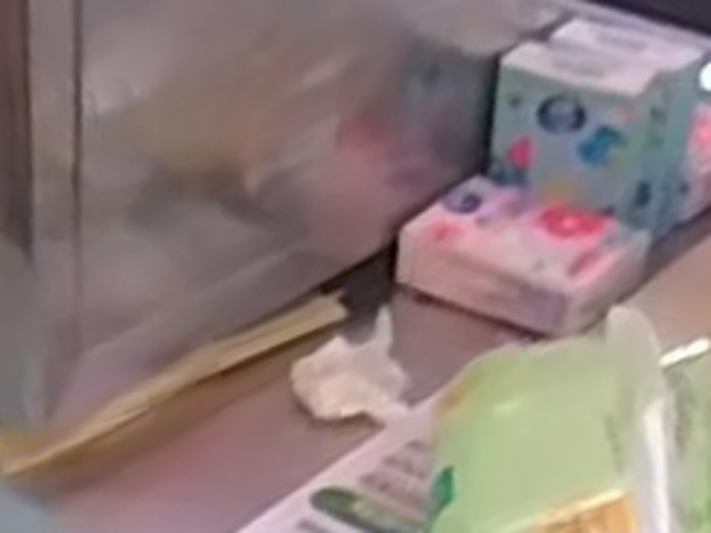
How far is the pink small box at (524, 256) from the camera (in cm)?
74.3
